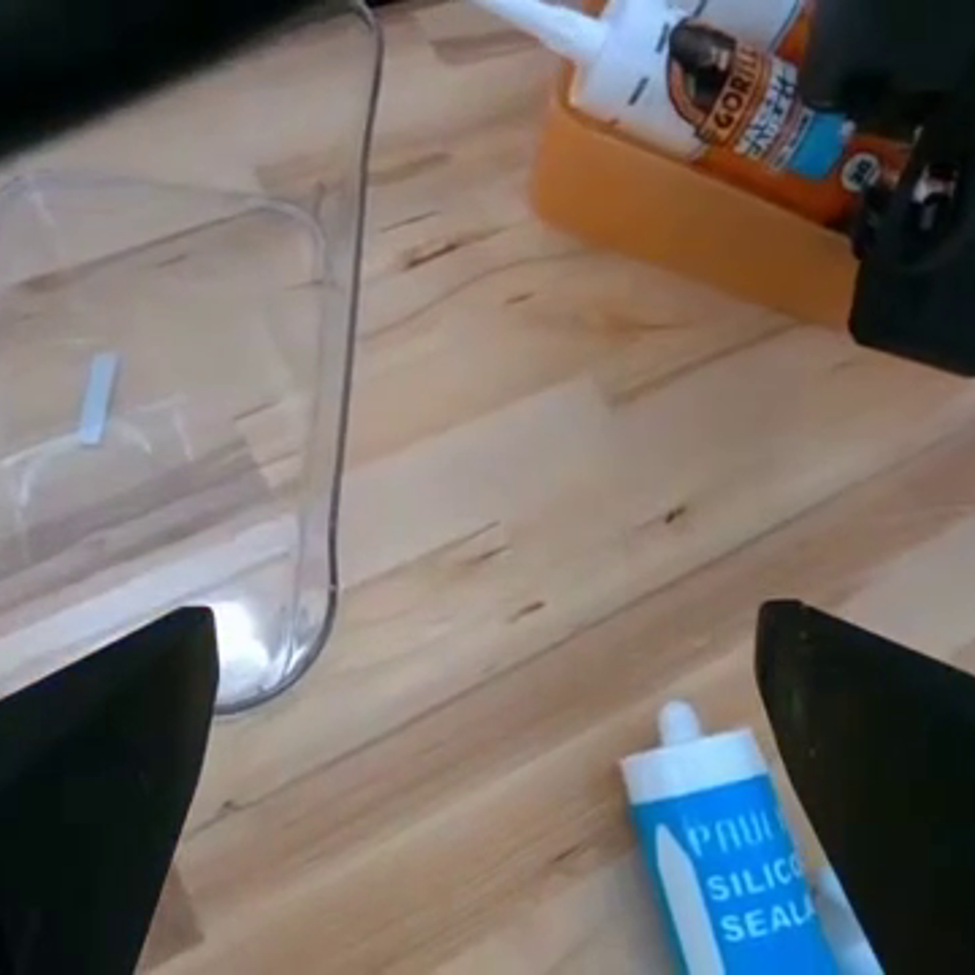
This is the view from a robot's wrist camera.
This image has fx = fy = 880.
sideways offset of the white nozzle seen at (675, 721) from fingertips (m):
right: 0.081
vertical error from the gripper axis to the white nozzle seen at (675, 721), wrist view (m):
down: 0.125
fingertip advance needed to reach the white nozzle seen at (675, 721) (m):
0.168
